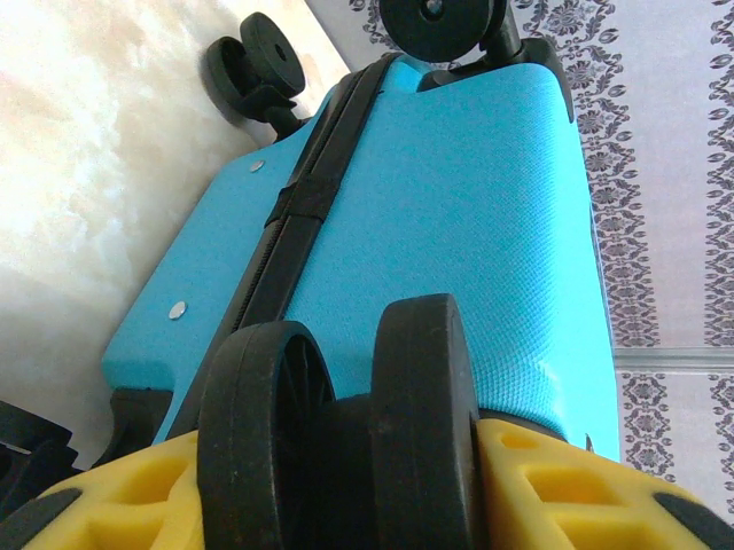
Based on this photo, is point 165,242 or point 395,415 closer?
point 395,415

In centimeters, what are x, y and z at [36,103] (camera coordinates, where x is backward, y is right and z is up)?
(-22.2, -16.1, 8.7)

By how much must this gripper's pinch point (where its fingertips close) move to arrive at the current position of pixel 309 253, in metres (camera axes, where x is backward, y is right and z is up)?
(-0.090, -0.021, 0.044)

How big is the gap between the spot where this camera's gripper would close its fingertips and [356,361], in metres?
0.049

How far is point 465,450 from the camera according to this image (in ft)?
0.216

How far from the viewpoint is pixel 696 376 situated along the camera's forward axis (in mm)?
802

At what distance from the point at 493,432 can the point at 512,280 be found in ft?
0.207

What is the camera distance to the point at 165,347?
0.204 metres

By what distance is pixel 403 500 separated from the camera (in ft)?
0.195

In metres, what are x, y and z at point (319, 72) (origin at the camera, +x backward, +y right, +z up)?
(-0.421, -0.038, 0.193)

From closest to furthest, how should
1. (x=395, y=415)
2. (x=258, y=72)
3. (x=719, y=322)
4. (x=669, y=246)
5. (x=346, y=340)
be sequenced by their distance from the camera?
(x=395, y=415) < (x=346, y=340) < (x=258, y=72) < (x=669, y=246) < (x=719, y=322)

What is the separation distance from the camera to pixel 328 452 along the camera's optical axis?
3.25 inches

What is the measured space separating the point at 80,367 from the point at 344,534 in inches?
8.11

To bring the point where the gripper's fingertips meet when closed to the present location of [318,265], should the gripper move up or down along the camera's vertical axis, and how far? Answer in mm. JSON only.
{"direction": "up", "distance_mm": 40}

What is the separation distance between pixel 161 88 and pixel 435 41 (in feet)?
0.565

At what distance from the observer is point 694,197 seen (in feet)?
1.703

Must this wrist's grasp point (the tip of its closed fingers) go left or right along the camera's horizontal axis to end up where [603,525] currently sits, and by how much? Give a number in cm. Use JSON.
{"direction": "right", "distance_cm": 3.1}

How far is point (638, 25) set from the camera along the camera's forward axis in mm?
376

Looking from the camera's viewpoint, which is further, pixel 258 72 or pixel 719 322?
pixel 719 322

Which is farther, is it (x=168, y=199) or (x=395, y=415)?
(x=168, y=199)

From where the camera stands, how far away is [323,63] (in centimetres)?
42.8

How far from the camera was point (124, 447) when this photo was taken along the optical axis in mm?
196

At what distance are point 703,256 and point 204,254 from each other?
65.1cm

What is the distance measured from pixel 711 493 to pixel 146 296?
0.887 metres

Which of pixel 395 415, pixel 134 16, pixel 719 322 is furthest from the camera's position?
pixel 719 322

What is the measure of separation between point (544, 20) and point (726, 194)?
308 mm

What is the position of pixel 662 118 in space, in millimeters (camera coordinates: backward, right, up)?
(-443, 301, 159)
